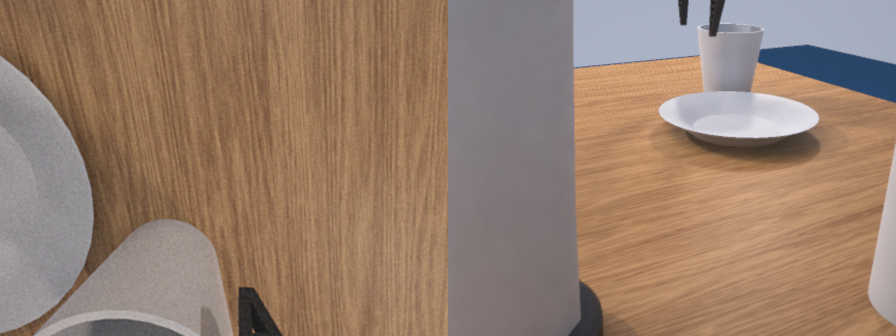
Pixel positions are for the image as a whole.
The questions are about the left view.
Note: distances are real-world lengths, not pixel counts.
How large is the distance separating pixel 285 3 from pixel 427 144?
10.3cm

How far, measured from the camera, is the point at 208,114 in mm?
179

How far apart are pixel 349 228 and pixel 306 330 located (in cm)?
7.2

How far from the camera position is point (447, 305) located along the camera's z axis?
212mm

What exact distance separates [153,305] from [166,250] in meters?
0.044

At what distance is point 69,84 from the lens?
17.5 cm

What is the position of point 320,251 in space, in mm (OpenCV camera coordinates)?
(55, 48, 202)

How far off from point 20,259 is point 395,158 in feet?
0.700

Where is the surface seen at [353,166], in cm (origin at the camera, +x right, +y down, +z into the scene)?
(6.9, -0.1, 18.7)

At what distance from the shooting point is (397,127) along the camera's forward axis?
0.593ft

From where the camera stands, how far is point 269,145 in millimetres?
184

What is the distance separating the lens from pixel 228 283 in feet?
0.684

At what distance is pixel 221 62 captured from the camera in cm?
17.2

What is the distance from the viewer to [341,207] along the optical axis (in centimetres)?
19.4

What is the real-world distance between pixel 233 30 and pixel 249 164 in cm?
6.8

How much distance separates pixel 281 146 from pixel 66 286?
0.444 feet

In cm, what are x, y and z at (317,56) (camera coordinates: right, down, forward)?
(4.6, -5.4, 17.1)

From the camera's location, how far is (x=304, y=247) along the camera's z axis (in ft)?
0.659
